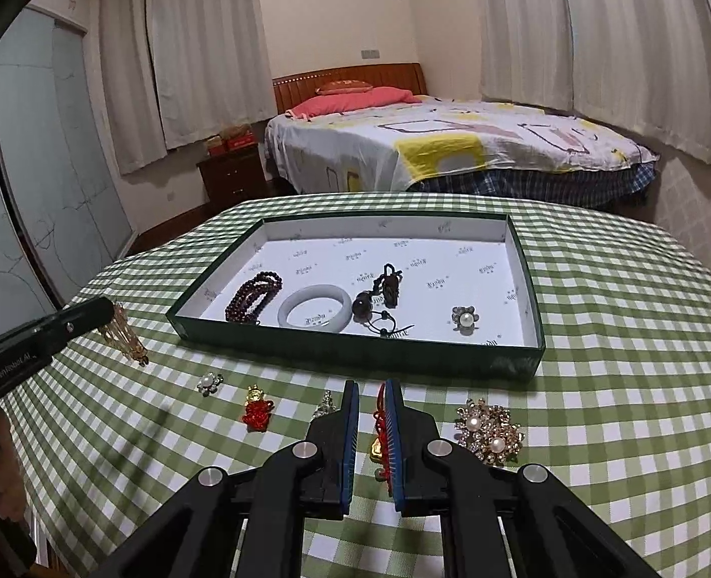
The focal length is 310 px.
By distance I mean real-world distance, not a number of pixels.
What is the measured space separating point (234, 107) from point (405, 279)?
2411 mm

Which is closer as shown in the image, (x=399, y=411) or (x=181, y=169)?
(x=399, y=411)

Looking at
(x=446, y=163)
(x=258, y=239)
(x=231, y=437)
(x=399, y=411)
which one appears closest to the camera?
(x=399, y=411)

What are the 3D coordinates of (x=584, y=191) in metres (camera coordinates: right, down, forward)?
(0.767, -0.351, 0.800)

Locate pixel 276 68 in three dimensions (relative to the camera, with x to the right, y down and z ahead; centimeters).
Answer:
(-67.6, -183.9, 203.1)

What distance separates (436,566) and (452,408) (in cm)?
10.5

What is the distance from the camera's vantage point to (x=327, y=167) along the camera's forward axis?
0.963 metres

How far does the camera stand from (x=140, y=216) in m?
2.157

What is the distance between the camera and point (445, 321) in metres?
0.252

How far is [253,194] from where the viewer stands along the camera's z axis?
85.30 inches

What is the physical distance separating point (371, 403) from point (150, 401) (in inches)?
8.08

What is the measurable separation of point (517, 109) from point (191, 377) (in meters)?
1.941

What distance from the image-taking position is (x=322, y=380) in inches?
8.86

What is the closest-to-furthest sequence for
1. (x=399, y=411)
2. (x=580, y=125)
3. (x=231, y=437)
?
(x=399, y=411) < (x=231, y=437) < (x=580, y=125)

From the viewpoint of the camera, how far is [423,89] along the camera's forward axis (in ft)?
8.098

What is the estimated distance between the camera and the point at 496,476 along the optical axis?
0.063 metres

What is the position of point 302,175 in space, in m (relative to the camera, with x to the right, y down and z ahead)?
(-0.251, -0.536, 1.373)

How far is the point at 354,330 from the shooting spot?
0.262m

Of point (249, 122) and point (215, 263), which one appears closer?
point (215, 263)

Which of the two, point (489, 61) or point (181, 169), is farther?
point (181, 169)

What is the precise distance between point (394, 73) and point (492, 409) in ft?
9.827

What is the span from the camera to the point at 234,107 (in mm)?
1977

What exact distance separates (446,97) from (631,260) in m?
2.649
